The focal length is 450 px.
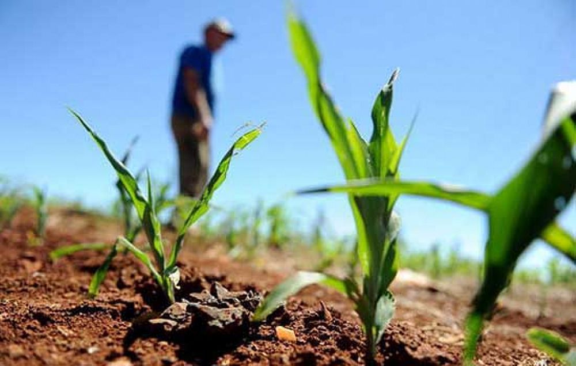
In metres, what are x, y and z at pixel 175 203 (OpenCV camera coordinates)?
(-0.41, 0.07, 1.62)

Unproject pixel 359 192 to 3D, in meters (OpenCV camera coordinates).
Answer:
(0.11, 0.01, 0.68)

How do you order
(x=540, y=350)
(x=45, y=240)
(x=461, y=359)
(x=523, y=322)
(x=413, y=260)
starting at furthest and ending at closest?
(x=413, y=260), (x=45, y=240), (x=523, y=322), (x=540, y=350), (x=461, y=359)

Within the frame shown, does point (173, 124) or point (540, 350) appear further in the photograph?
point (173, 124)

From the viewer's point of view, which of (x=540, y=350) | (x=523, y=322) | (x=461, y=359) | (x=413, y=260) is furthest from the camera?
(x=413, y=260)

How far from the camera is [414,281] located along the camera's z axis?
10.7 feet

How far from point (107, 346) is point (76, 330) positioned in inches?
5.2

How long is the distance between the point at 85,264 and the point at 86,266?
40 millimetres

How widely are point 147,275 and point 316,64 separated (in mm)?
1135

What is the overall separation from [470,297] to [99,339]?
2.85 metres

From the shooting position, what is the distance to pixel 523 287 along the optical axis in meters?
4.68

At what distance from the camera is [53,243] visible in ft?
8.67

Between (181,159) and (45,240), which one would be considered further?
(181,159)

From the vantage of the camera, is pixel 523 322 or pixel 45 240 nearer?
pixel 523 322

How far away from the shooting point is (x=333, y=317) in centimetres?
119

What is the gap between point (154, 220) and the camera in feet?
3.79

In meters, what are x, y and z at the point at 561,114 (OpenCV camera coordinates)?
(0.33, -0.08, 0.54)

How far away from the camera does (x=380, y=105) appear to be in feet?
2.92

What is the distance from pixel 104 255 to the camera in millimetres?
2186

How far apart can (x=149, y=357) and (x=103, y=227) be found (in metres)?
4.01

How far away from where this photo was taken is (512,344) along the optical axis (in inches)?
57.7

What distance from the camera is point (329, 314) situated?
3.83 feet

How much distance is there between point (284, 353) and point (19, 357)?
0.51 meters
